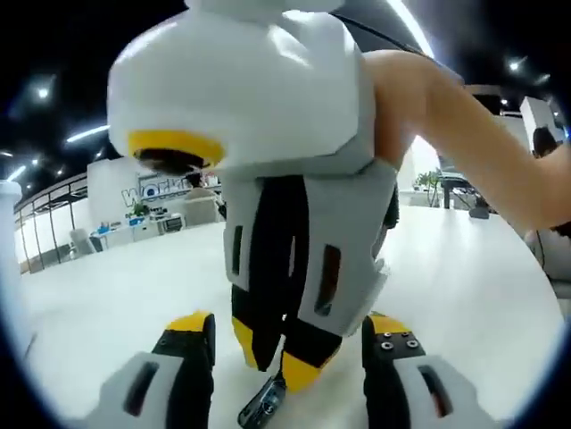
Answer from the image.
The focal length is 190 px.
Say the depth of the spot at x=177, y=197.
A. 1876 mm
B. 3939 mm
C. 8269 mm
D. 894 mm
B. 3939 mm
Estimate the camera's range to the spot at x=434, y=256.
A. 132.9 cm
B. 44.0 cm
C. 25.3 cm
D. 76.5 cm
C. 25.3 cm
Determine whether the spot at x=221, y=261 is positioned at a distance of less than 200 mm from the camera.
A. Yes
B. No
B. No
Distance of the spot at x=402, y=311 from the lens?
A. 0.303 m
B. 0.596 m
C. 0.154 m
C. 0.154 m
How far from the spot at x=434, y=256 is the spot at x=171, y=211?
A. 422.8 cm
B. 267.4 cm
B. 267.4 cm
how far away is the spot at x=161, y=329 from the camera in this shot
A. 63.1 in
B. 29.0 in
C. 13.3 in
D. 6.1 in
D. 6.1 in
